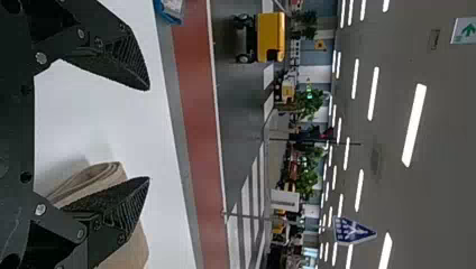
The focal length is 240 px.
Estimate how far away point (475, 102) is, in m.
2.363
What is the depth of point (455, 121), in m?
2.652
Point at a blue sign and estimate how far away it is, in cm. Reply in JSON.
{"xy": [353, 233], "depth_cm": 301.0}
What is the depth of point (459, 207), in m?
2.531
